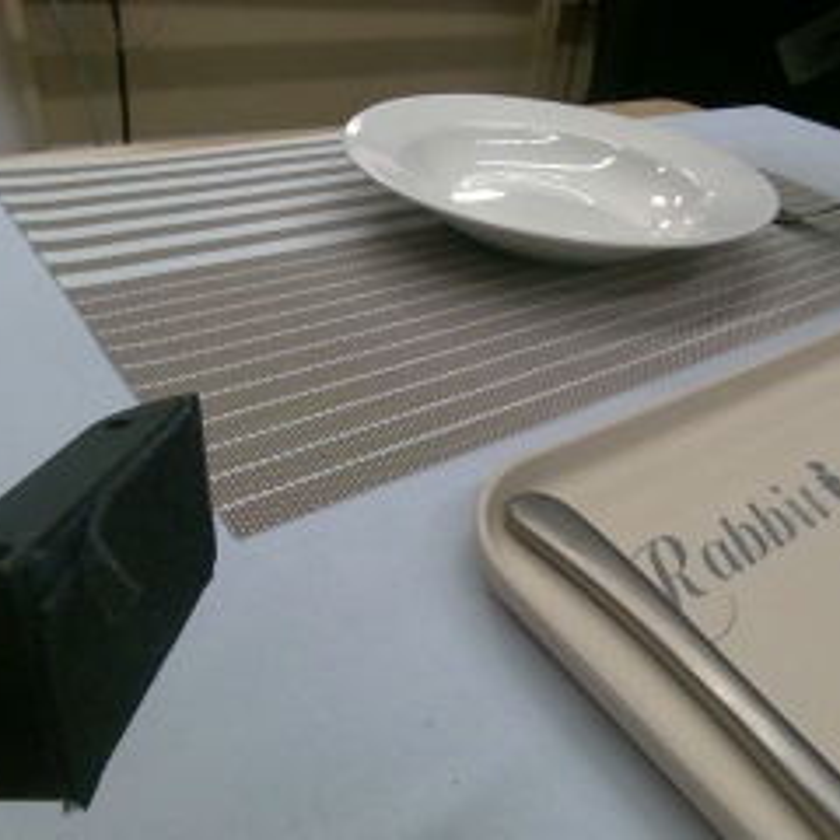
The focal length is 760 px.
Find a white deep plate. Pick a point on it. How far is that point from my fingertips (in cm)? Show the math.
Where the fingertips would meet: pixel (529, 433), depth ≈ 11.2 cm
White deep plate: pixel (568, 183), depth ≈ 42.7 cm
Ahead = object depth − fingertip depth = 42.7 − 11.2 = 31.5 cm
Right of the fingertips ≈ 5.0 cm
Down from the fingertips ≈ -13.5 cm
Straight-line distance = √(ahead² + right² + down²) = √(31.5² + 5.0² + (-13.5)²) = 34.6 cm
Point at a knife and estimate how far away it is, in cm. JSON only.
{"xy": [547, 523], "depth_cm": 20.0}
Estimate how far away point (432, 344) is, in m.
0.284
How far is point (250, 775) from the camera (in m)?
0.147
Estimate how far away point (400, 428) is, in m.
0.240
